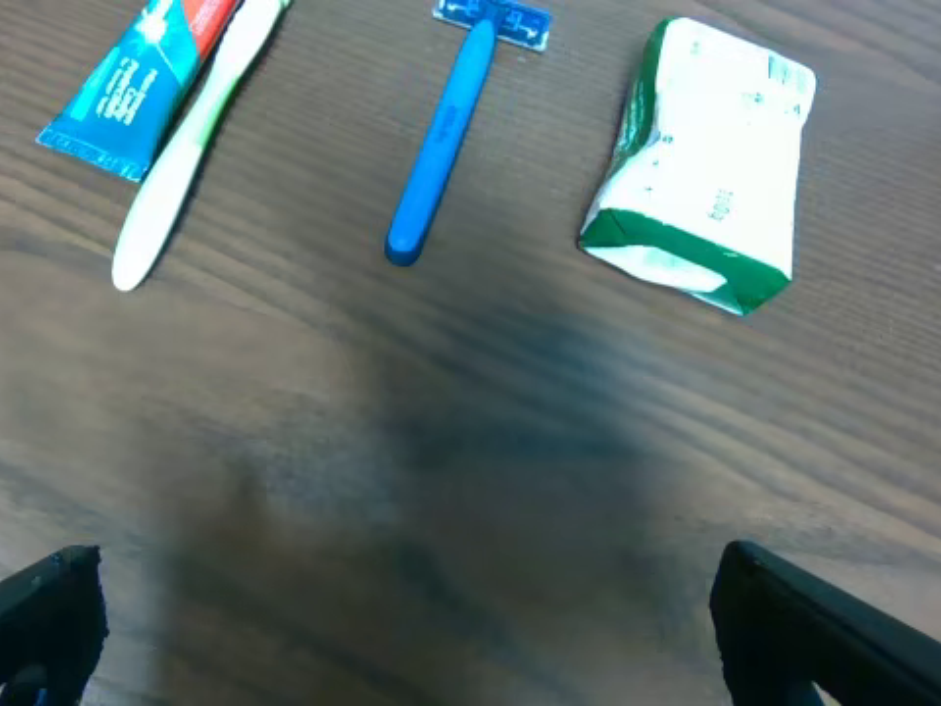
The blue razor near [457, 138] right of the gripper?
yes
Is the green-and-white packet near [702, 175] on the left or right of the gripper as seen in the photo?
right
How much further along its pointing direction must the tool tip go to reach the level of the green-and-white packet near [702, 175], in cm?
11.2 cm
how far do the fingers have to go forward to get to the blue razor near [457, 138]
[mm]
146 mm
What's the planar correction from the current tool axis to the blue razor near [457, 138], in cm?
right 2.1 cm, up 4.4 cm
